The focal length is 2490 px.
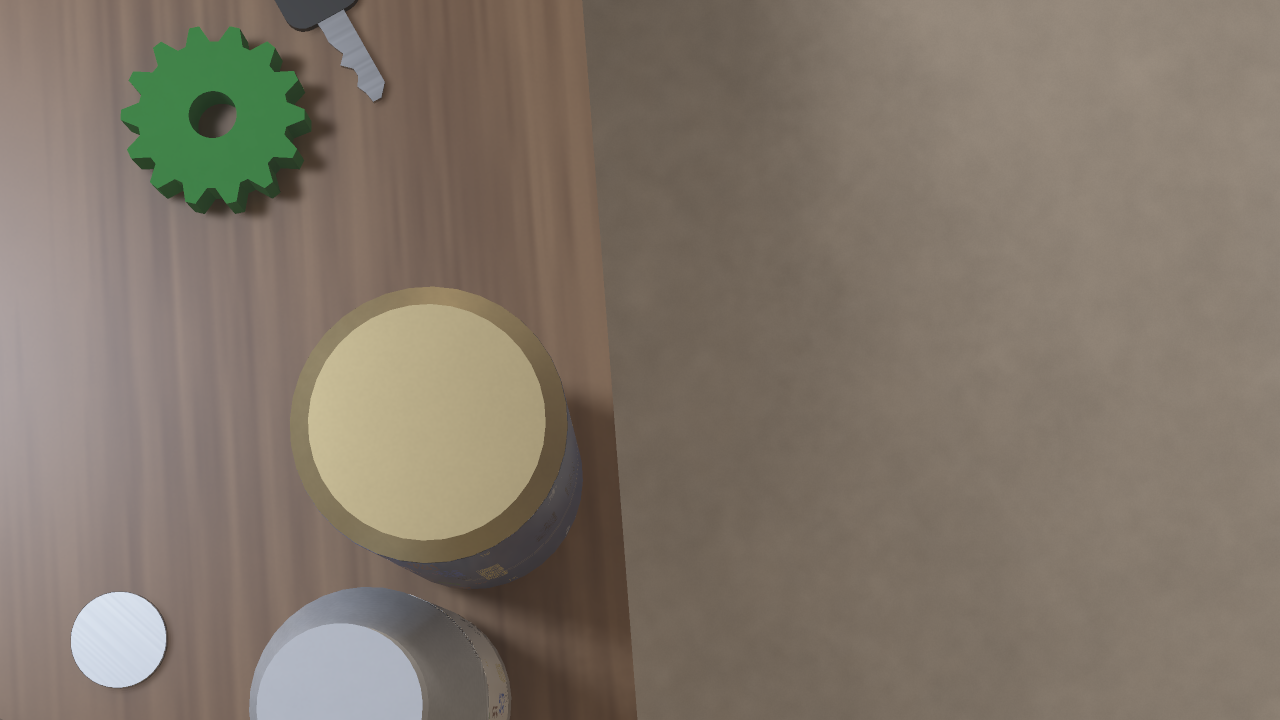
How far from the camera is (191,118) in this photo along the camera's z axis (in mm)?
605

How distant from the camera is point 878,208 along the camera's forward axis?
4.704 ft

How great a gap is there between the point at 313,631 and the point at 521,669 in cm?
15.2

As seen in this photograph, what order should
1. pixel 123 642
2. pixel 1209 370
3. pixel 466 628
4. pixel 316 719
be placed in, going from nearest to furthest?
pixel 316 719 < pixel 466 628 < pixel 123 642 < pixel 1209 370

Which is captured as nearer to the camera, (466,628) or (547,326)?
(466,628)

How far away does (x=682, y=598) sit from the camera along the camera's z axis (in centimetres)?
140.4

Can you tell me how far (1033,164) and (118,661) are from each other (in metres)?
0.931

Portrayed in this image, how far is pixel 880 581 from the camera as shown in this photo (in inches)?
55.34

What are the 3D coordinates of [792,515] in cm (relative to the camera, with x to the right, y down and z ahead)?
(8.6, 8.8, 141.1)

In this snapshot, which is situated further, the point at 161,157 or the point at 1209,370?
the point at 1209,370

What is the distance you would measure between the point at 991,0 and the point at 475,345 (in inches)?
40.42

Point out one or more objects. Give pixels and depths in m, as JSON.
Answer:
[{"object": "coin", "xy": [119, 639], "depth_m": 0.596}, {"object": "can", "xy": [438, 437], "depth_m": 0.470}]

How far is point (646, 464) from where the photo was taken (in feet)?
4.640

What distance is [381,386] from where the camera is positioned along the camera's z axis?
1.546 ft

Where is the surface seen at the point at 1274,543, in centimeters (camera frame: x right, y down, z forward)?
(35.9, 10.4, 140.9)

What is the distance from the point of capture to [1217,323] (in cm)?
142.5

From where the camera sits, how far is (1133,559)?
1.407 meters

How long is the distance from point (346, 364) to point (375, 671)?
0.060 metres
